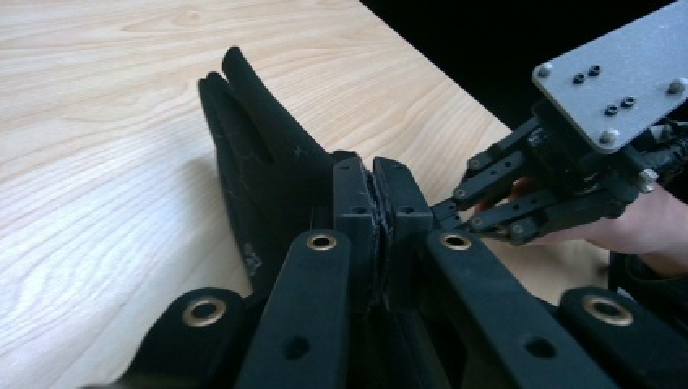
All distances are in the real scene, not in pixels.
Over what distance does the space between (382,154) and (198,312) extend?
243mm

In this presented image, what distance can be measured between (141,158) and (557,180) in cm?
23.4

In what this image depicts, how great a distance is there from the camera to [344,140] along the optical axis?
0.924ft

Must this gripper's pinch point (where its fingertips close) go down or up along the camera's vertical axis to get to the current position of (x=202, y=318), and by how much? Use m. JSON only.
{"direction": "down", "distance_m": 0.019}

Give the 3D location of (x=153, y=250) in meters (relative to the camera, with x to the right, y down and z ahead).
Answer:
(-0.093, 0.027, 0.171)

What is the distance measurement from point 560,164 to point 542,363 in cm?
18.4

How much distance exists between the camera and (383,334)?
0.328 feet

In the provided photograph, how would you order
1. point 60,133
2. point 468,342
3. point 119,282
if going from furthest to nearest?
1. point 60,133
2. point 119,282
3. point 468,342

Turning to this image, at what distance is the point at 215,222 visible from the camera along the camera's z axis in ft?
0.635

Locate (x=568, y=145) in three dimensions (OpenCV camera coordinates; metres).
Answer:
(0.119, -0.026, 0.186)

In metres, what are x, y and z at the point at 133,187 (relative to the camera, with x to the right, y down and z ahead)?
(-0.112, -0.004, 0.186)

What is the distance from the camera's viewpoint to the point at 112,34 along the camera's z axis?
0.788 feet

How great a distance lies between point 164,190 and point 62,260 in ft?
0.183

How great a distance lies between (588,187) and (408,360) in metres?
0.154

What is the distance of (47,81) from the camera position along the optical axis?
0.199 meters

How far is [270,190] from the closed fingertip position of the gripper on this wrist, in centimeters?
6.7

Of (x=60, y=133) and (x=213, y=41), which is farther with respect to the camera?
(x=213, y=41)

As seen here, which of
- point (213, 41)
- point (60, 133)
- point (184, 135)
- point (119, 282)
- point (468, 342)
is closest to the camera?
point (468, 342)

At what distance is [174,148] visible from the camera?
209 mm

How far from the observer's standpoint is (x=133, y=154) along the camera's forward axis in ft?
0.644

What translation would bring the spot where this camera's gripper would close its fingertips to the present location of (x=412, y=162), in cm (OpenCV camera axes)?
(4.9, -2.9, 19.2)

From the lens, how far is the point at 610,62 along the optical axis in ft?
0.521

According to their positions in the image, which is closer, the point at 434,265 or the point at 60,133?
the point at 434,265

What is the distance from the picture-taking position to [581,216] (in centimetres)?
19.1

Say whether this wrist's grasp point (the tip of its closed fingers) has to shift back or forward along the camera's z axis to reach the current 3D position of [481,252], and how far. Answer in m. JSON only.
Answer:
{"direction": "back", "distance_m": 0.039}

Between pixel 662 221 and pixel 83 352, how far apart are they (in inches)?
12.44

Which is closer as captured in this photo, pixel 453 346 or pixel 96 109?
pixel 453 346
